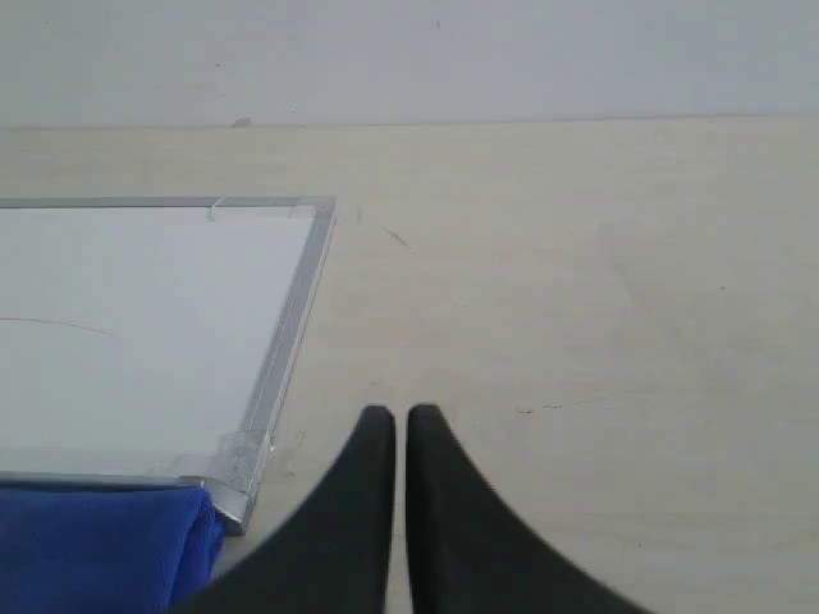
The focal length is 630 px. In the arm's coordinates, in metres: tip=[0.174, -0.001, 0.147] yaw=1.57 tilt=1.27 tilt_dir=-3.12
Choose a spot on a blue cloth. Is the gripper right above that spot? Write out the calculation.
Blue cloth: pixel (96, 551)
Spot straight below the gripper: below the picture
Error right in the picture: about -0.126 m
Error up in the picture: about 0.055 m
Picture right, in the arm's axes = (cos(yaw), sin(yaw)) = (cos(1.57), sin(1.57)) = (0.001, 1.000)
Picture up, in the arm's axes = (-sin(yaw), cos(yaw)) = (-1.000, 0.001)
Move = error right * picture right + error up * picture up = -0.126 * (0.001, 1.000) + 0.055 * (-1.000, 0.001) = (-0.055, -0.126) m
Goal = tip + move = (0.174, -0.001) + (-0.055, -0.126) = (0.119, -0.127) m
Distance to move = sqrt((-0.055)^2 + (-0.126)^2) = 0.137 m
Lined up (within 0.02 m)? 0.137 >= 0.02, so no
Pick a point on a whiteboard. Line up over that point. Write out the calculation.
Whiteboard: pixel (128, 333)
Spot straight below the gripper: below the picture
Error right in the picture: about -0.191 m
Error up in the picture: about 0.234 m
Picture right, in the arm's axes = (cos(yaw), sin(yaw)) = (cos(1.57), sin(1.57)) = (0.001, 1.000)
Picture up, in the arm's axes = (-sin(yaw), cos(yaw)) = (-1.000, 0.001)
Move = error right * picture right + error up * picture up = -0.191 * (0.001, 1.000) + 0.234 * (-1.000, 0.001) = (-0.234, -0.191) m
Goal = tip + move = (0.174, -0.001) + (-0.234, -0.191) = (-0.060, -0.192) m
Distance to move = sqrt((-0.234)^2 + (-0.191)^2) = 0.302 m
Lined up before moving (within 0.02 m)? 0.302 >= 0.02, so no
